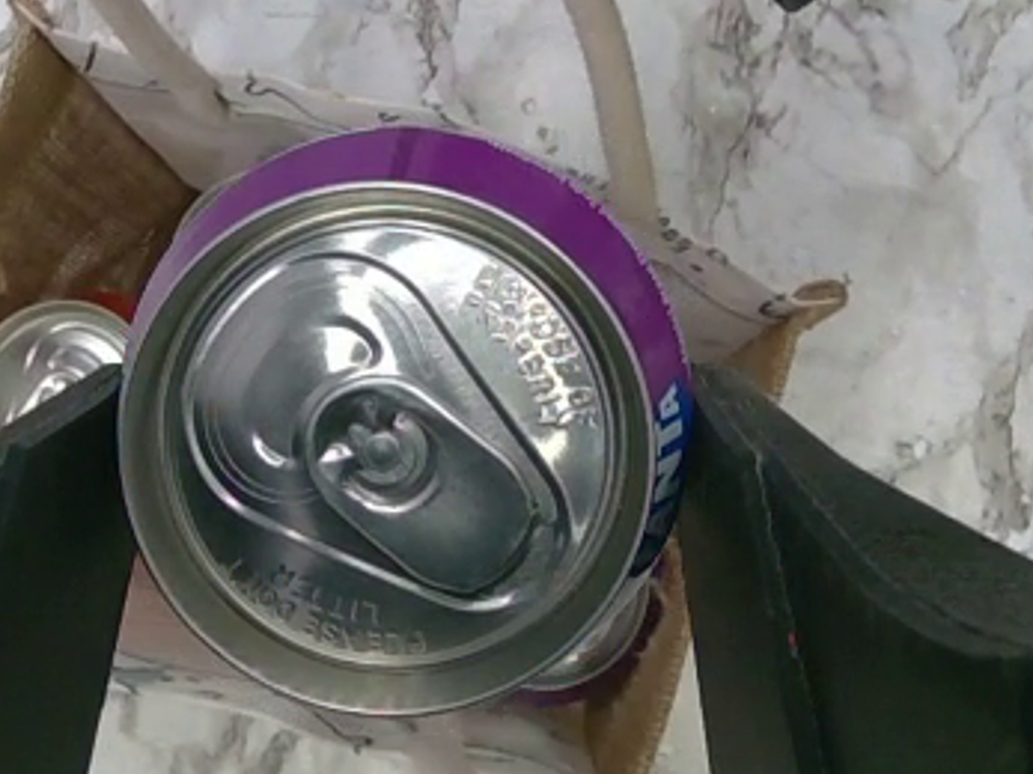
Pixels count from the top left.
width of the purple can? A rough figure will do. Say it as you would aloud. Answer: six centimetres
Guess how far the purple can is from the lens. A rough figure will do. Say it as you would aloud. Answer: twelve centimetres
